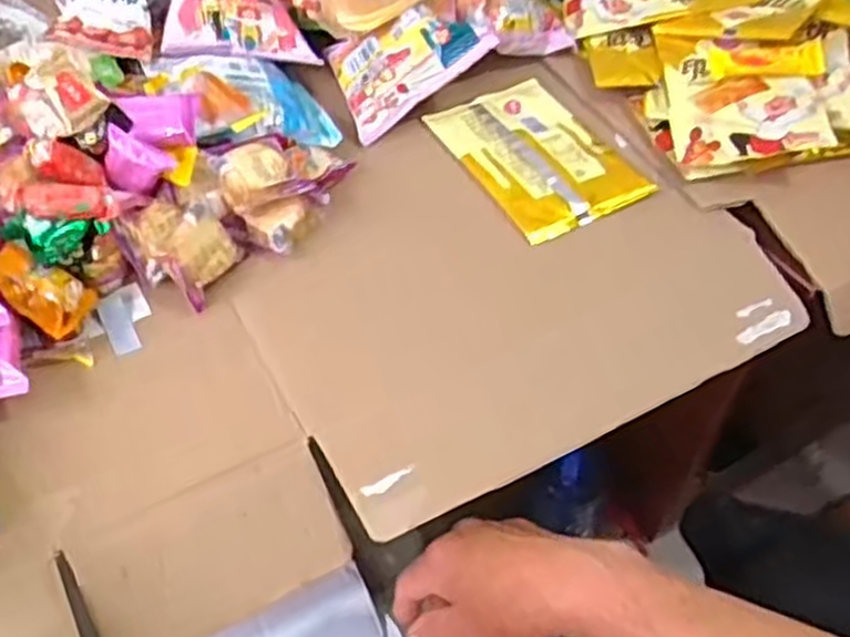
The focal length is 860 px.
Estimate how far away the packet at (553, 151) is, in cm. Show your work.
Edges: (421, 118), (657, 189)
Real span ≈ 17.7 cm
Span in pixels = sqrt((657 - 421)^2 + (189 - 118)^2) = 246 px
Depth = focal length * real span / span in pixels = 860 * 17.7 / 246 = 61.9 cm
